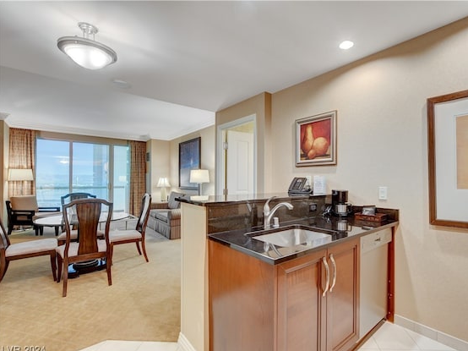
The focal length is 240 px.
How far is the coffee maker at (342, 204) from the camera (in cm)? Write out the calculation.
Opposite edges: (341, 189), (341, 216)
Real span ≈ 26.4 cm
Span in pixels = 216 − 189 = 27 px
Depth = focal length × real span / span in pixels = 240 × 26.4 / 27 = 234.7 cm
